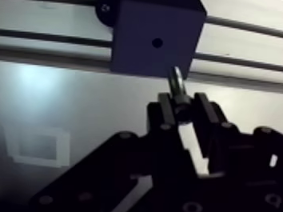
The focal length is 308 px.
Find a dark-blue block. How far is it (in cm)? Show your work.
Location: (154, 18)
Endpoints: (117, 22), (199, 34)
Apparent size = √((199 - 117)² + (34 - 22)²) = 83 px
Actual size ≈ 7.3 cm
Distance from the camera = focal length · actual size / apparent size = 308 · 7.3 / 83 = 27.1 cm
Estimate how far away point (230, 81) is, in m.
0.384
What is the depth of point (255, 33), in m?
0.345
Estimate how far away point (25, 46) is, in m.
0.351
